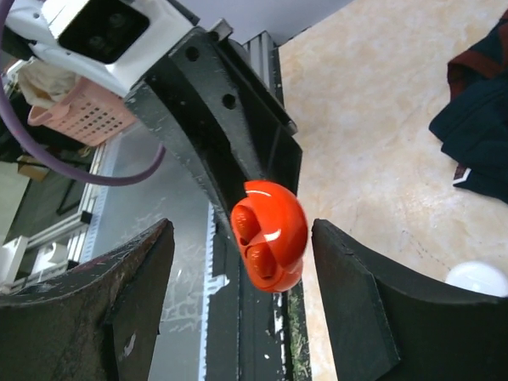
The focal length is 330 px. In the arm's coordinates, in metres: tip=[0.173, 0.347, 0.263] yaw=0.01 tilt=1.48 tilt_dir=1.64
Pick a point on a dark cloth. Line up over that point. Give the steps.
Dark cloth: pixel (479, 127)
Going straight down, the gripper lands at: (256, 231)
Error right in the picture ~ 0.125 m
Error up in the picture ~ 0.147 m
Picture right, in the arm's axes = (cos(yaw), sin(yaw)) = (cos(0.01), sin(0.01)) = (1.000, 0.010)
Picture up, in the arm's axes = (-sin(yaw), cos(yaw)) = (-0.010, 1.000)
Move = error right * picture right + error up * picture up = 0.125 * (1.000, 0.010) + 0.147 * (-0.010, 1.000) = (0.124, 0.148) m
New position = tip + move = (0.173, 0.347) + (0.124, 0.148) = (0.297, 0.495) m
Length of the move = sqrt(0.124**2 + 0.148**2) = 0.193 m
Lined up already (within 0.02 m)? 0.193 >= 0.02, so no
